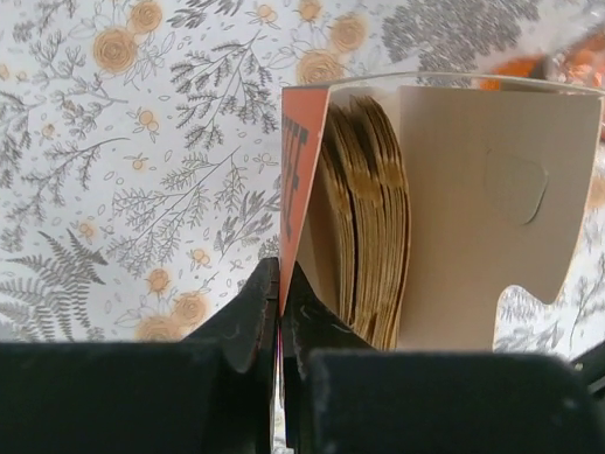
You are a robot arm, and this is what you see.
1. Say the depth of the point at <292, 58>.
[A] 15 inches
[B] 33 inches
A
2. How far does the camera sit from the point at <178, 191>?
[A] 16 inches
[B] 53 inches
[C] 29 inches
A
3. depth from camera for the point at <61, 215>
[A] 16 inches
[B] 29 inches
A
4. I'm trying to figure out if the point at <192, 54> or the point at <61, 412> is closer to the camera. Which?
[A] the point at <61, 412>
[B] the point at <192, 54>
A
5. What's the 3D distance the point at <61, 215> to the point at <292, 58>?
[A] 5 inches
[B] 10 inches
B
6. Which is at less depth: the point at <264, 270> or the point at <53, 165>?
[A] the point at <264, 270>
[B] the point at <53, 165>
A
